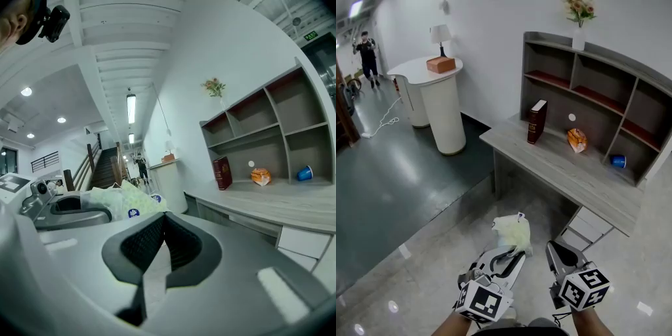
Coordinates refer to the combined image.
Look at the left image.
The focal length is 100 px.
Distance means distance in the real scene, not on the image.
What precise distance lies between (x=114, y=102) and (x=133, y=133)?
1884mm

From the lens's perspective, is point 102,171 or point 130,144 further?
point 130,144

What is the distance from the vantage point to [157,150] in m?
2.98

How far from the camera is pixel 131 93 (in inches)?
77.89

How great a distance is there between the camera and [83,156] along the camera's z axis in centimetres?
325.5

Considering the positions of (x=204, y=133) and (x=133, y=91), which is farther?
(x=133, y=91)

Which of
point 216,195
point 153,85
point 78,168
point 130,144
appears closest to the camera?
point 216,195

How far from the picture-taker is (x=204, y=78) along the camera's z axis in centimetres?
76.2

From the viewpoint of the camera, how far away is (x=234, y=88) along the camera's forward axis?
56.6 centimetres

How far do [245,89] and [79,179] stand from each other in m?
4.10

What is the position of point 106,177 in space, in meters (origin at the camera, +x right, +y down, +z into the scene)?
(-2.335, 0.347, 3.406)

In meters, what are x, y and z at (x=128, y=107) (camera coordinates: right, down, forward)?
(-0.928, -1.423, 2.003)

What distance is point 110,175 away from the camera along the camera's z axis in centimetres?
346.2

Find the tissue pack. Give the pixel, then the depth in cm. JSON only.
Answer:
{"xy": [121, 199], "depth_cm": 12.6}

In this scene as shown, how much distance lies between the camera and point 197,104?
100.6cm

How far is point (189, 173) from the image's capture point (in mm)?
1652

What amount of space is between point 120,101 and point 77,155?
8.365 ft

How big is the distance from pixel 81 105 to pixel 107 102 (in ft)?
5.17
